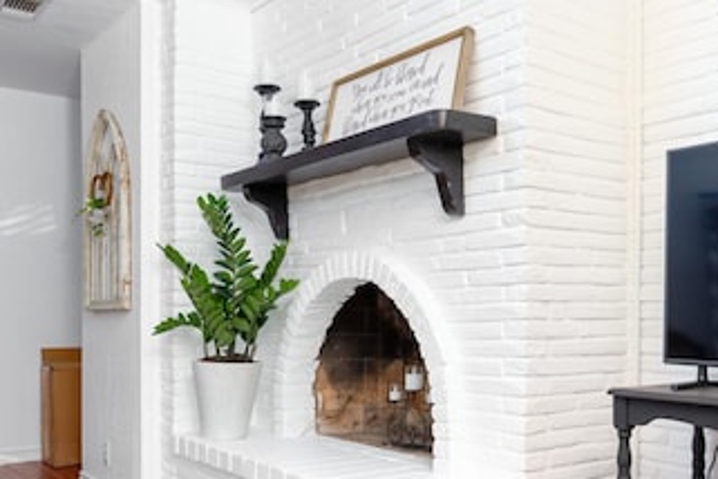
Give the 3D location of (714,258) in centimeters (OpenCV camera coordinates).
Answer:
(99, 5, 221)

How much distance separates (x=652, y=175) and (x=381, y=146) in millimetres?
931

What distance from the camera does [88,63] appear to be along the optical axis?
4902 mm

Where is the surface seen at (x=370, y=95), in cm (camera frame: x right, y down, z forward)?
(5, -55, 329)

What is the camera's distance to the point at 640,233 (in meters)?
2.77

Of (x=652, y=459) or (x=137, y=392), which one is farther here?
(x=137, y=392)

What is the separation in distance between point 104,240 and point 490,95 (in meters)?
2.58

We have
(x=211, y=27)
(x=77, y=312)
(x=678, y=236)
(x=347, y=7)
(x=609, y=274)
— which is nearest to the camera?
(x=678, y=236)

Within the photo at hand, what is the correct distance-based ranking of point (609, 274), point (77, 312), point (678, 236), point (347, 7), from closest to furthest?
point (678, 236)
point (609, 274)
point (347, 7)
point (77, 312)

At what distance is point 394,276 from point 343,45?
1.08 meters

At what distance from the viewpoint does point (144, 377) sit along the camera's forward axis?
402 centimetres

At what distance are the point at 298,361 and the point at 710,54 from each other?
2.14 m

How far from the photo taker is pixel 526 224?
8.35 ft

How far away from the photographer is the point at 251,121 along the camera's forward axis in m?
4.24

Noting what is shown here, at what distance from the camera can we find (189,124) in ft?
13.4

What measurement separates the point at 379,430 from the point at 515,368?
1367 millimetres

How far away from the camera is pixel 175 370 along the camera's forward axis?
3918mm

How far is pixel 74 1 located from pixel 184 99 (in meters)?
0.72

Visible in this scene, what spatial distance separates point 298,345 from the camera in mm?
3725

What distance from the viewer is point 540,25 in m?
2.65

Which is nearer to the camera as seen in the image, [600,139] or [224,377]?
[600,139]

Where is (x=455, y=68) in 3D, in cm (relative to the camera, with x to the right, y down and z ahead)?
(33, -57, 283)

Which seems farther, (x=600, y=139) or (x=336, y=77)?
(x=336, y=77)
